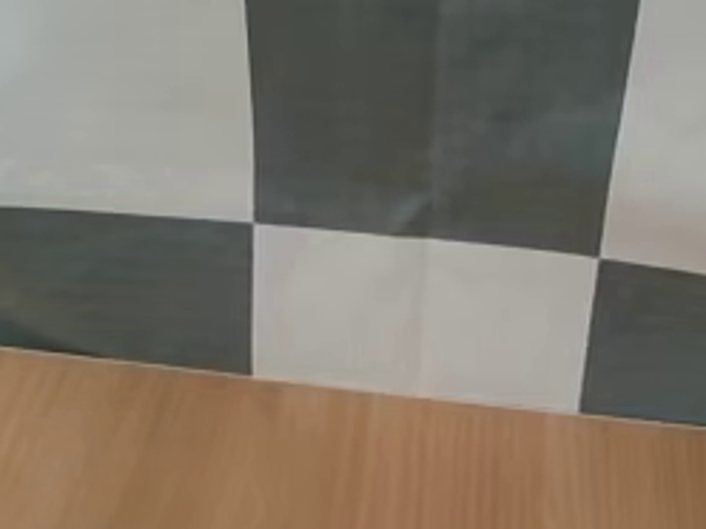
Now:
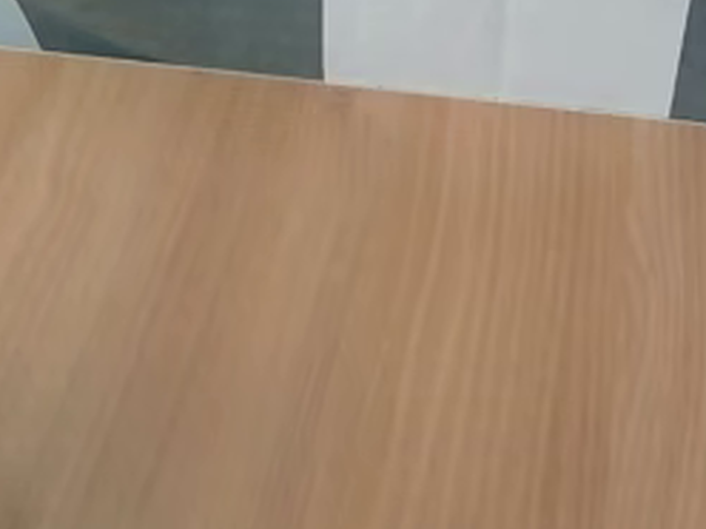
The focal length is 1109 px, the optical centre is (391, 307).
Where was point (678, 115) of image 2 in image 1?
[587, 410]
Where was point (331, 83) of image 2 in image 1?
[260, 379]
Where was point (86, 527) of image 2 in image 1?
out of view
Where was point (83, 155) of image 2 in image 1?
[16, 449]
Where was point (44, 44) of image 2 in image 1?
out of view
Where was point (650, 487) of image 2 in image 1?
out of view
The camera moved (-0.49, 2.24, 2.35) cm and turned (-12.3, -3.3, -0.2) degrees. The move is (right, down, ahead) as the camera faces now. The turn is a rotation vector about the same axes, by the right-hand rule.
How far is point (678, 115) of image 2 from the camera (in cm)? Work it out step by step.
Match in image 1: (587, 410)
Lens distortion: small
Corrected for the turn = (587, 410) rotated by (12.3, 3.3, 0.2) degrees = (655, 172)
Shift in y = 172 - 115 = 57 px
Pixels from centre = 172 - 307 = -135 px
Depth = (focal length * move down - pixels from centre * move ahead) / shift = (1109 * 2.24 - (-135) * 2.35) / 57 = (2484.16 - (-317.25)) / 57 = 2801.41 / 57 = 49.1 cm
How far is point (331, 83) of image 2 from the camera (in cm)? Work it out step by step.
Match in image 1: (260, 379)
Lens distortion: small
Corrected for the turn = (260, 379) rotated by (12.3, 3.3, 0.2) degrees = (324, 139)
Shift in y = 139 - 83 = 56 px
Pixels from centre = 139 - 307 = -168 px
Depth = (focal length * move down - pixels from centre * move ahead) / shift = (1109 * 2.24 - (-168) * 2.35) / 56 = (2484.16 - (-394.8)) / 56 = 2878.96 / 56 = 51.4 cm
